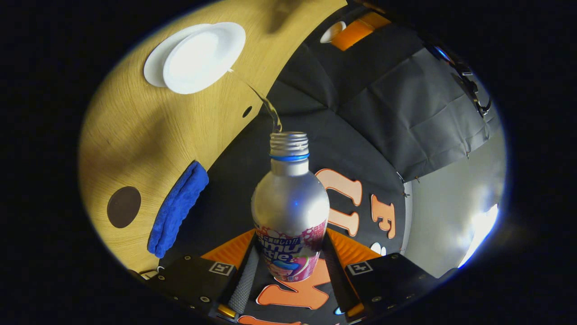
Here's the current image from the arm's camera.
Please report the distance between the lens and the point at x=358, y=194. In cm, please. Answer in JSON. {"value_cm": 67.6}
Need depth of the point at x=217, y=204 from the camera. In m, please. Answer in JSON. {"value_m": 0.440}
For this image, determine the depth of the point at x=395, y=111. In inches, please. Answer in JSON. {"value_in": 25.4}
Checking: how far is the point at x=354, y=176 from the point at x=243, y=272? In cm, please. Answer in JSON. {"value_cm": 76.6}
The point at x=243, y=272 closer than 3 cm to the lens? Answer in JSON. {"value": false}
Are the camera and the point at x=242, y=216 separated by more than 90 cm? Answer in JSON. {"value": false}
